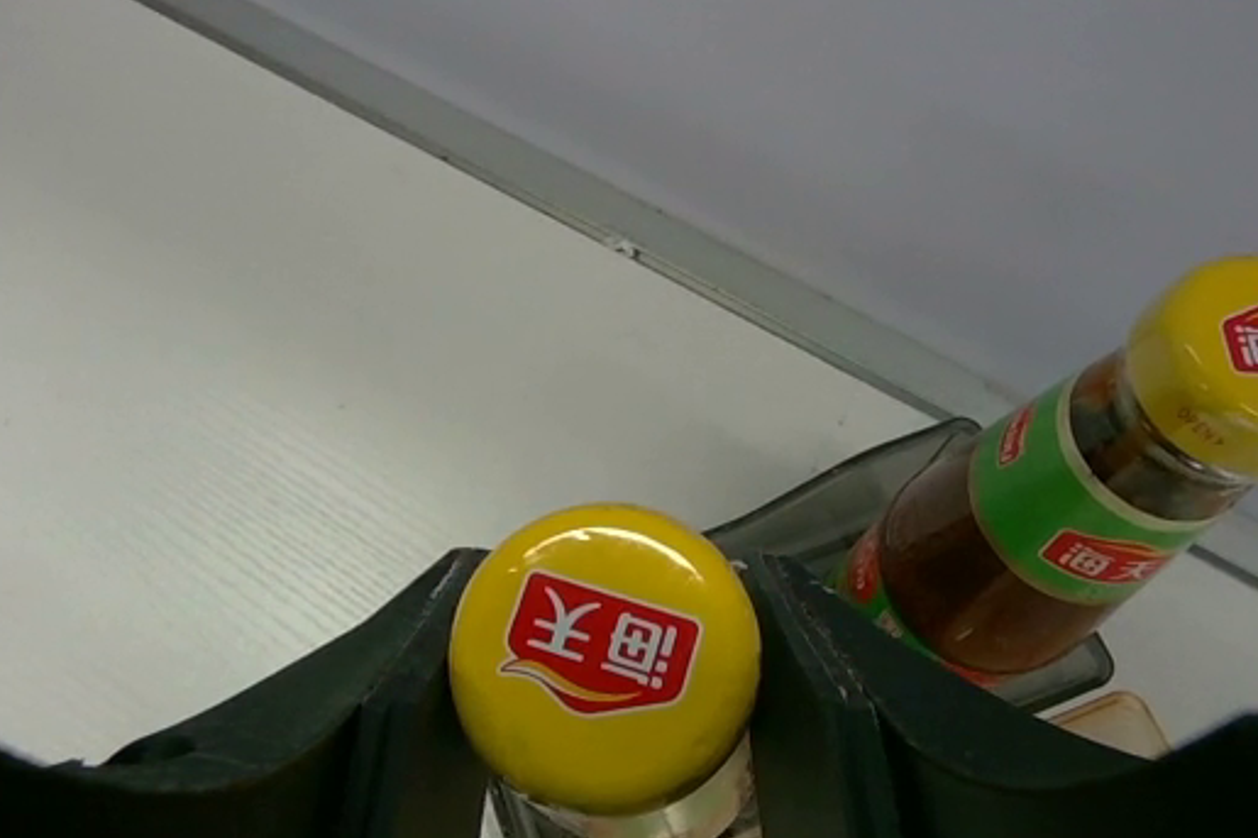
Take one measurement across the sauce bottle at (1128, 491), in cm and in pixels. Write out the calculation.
True span ≈ 3.5 cm
Edge pixels: (1052, 388), (1174, 553)
Span in the image = sqrt((1174 - 1052)^2 + (553 - 388)^2) = 205 px
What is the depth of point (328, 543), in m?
0.32
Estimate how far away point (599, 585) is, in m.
0.10
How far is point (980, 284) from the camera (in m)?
0.34
